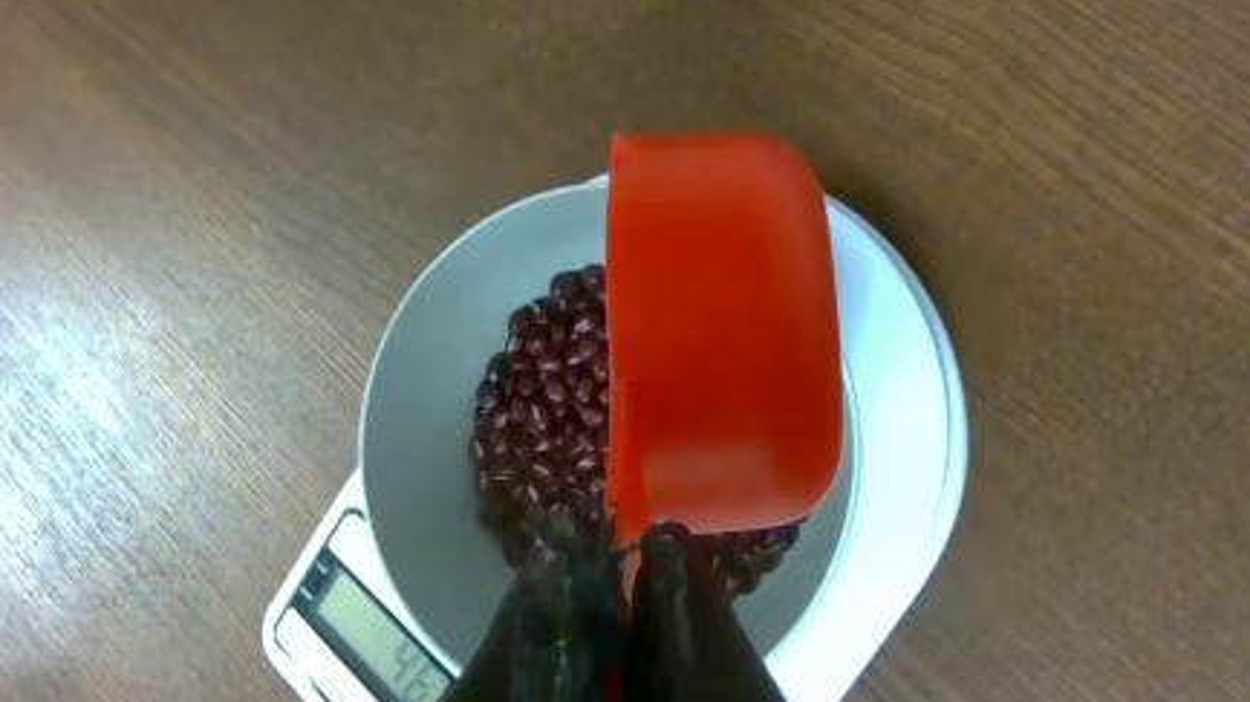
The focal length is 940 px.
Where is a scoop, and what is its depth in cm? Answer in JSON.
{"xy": [728, 400], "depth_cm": 11.1}
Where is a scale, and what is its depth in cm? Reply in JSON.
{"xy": [356, 657], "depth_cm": 29.1}
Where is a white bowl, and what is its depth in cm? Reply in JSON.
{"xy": [535, 241], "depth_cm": 24.3}
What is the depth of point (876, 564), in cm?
23.4
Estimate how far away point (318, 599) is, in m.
0.299
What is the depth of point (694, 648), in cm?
6.6
